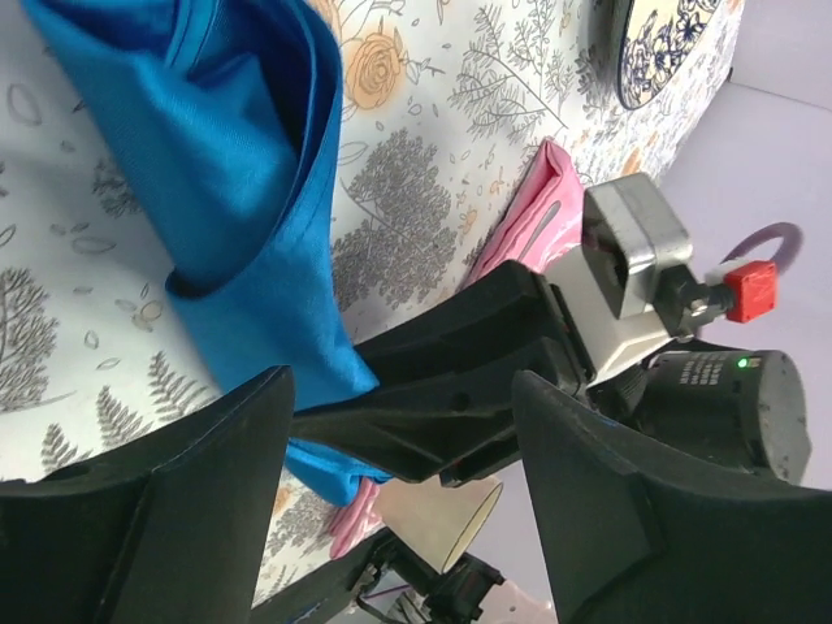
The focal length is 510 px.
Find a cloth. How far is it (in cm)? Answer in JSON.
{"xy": [212, 96], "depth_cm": 12.5}
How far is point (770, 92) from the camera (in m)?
0.747
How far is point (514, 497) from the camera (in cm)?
88.4
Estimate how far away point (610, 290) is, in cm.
19.6
